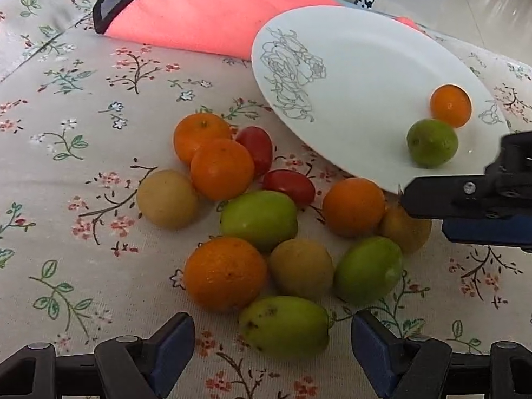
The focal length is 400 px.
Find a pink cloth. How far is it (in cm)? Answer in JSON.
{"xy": [198, 9], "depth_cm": 27.3}
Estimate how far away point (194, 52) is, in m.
0.278
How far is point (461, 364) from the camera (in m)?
0.087
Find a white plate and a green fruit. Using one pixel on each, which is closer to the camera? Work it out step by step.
White plate: at (360, 77), depth ≈ 28.3 cm
Green fruit: at (284, 326), depth ≈ 15.3 cm
Compare the depths: 15.3 < 28.3
Closer to the camera: green fruit
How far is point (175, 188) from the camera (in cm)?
18.1
